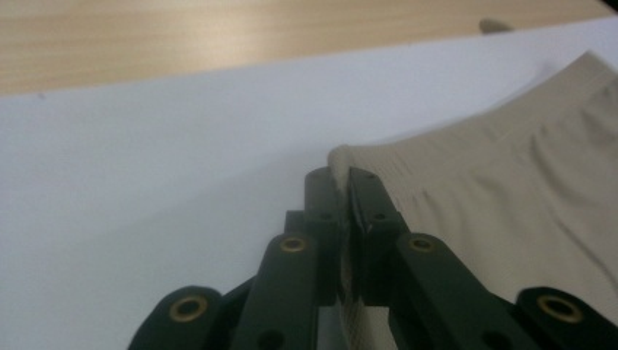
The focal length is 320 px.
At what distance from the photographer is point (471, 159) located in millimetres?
171

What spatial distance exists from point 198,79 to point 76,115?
52mm

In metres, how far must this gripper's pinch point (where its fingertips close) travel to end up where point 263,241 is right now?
0.03

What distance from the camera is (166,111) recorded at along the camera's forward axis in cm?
13.6

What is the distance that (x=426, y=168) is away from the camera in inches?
6.32

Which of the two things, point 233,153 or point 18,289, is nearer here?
point 18,289

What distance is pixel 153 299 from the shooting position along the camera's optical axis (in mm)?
98

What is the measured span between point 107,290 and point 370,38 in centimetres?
23.1

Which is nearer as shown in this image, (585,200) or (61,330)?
(61,330)

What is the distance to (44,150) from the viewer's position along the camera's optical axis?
0.376 feet

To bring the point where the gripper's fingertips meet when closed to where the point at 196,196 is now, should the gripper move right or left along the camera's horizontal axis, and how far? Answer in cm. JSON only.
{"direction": "left", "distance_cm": 5.2}

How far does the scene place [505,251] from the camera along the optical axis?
143 mm

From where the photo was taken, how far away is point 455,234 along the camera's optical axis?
0.14m

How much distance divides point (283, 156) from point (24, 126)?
9.8cm

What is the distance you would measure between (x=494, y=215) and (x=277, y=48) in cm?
16.4

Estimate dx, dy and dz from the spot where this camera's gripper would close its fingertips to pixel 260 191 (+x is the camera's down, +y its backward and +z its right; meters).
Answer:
(-0.001, -0.013, -0.029)

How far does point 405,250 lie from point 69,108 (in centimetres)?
13.8

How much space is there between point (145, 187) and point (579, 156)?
0.24 metres

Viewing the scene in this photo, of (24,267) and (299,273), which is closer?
(299,273)

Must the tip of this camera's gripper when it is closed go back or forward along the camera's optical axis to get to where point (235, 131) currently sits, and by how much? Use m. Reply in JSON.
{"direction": "forward", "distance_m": 0.025}

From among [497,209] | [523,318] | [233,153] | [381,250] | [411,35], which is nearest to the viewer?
[523,318]

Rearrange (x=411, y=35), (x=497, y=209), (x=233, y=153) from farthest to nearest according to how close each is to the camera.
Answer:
(x=411, y=35) > (x=497, y=209) > (x=233, y=153)

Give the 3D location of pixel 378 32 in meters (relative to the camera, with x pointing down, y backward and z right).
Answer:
(-0.113, -0.250, 0.055)

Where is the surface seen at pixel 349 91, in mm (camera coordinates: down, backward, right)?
(-45, -170, 21)

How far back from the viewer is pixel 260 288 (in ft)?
0.19

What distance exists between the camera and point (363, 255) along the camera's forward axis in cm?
7.9

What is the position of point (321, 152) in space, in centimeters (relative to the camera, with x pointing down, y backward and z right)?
(-1.0, -14.4, 0.5)
